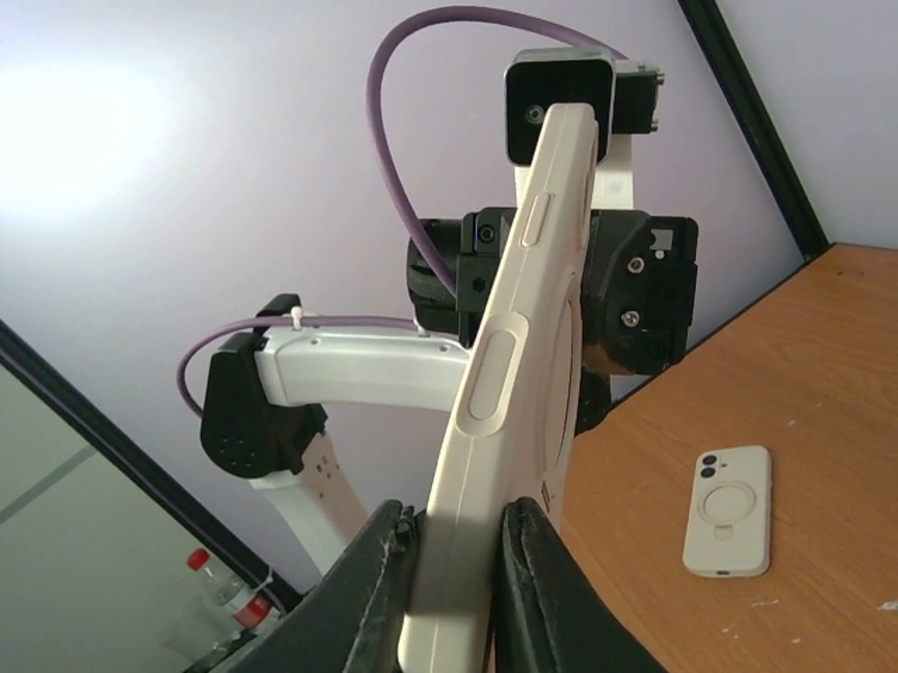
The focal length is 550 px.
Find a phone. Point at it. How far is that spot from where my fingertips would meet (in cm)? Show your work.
Where the fingertips would meet: pixel (457, 520), depth ≈ 9.6 cm
Phone: pixel (727, 529), depth ≈ 52.1 cm
Ahead = object depth - fingertip depth = 52.1 - 9.6 = 42.5 cm
Right of the fingertips ≈ 26.6 cm
Down from the fingertips ≈ 15.5 cm
Distance = √(ahead² + right² + down²) = √(42.5² + 26.6² + 15.5²) = 52.5 cm
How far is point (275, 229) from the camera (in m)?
0.743
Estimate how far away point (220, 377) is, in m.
0.390
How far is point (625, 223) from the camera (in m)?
0.214
